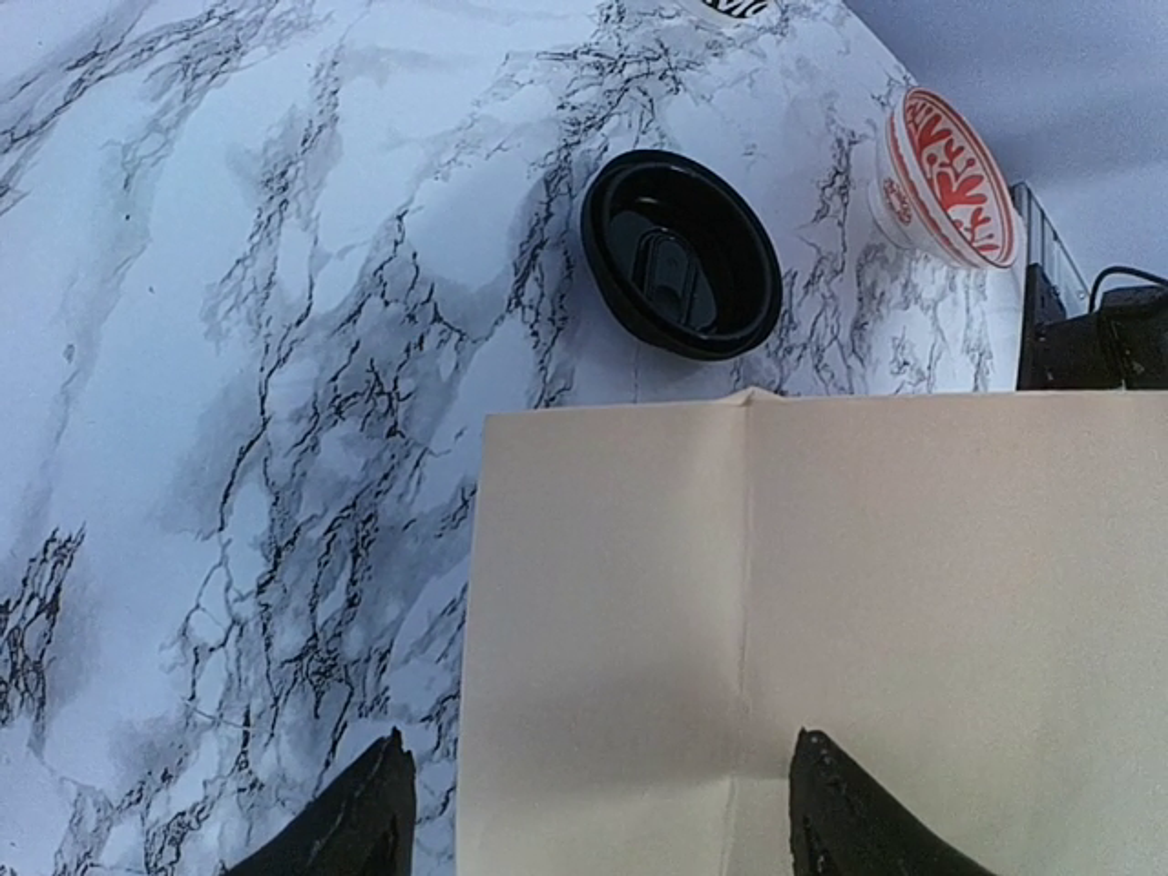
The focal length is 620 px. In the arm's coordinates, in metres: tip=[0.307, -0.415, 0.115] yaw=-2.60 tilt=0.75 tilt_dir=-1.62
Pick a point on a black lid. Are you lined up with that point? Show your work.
Black lid: at (683, 263)
Spot straight below the gripper: (453, 671)
Gap right in the image ~ 0.088 m
Gap up in the image ~ 0.152 m
Image right, in the arm's axes = (cos(yaw), sin(yaw)) = (cos(-2.60), sin(-2.60)) = (-0.857, -0.516)
Image up, in the arm's axes = (-sin(yaw), cos(yaw)) = (0.516, -0.857)
Move = gap right * image right + gap up * image up = 0.088 * (-0.857, -0.516) + 0.152 * (0.516, -0.857) = (0.003, -0.176) m
New position = tip + move = (0.307, -0.415) + (0.003, -0.176) = (0.310, -0.591) m
Length of the move = sqrt(0.003**2 + (-0.176)**2) = 0.176 m
Lined up (within 0.02 m)? 0.176 >= 0.02, so no
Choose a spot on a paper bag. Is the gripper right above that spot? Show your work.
Paper bag: at (922, 579)
Spot straight below the gripper: (453, 671)
Gap right in the image ~ 0.049 m
Gap up in the image ~ 0.030 m
Image right, in the arm's axes = (cos(yaw), sin(yaw)) = (cos(-2.60), sin(-2.60)) = (-0.857, -0.516)
Image up, in the arm's axes = (-sin(yaw), cos(yaw)) = (0.516, -0.857)
Move = gap right * image right + gap up * image up = 0.049 * (-0.857, -0.516) + 0.030 * (0.516, -0.857) = (-0.027, -0.051) m
New position = tip + move = (0.307, -0.415) + (-0.027, -0.051) = (0.280, -0.466) m
Length of the move = sqrt((-0.027)**2 + (-0.051)**2) = 0.058 m
Lined up (within 0.02 m)? 0.058 >= 0.02, so no
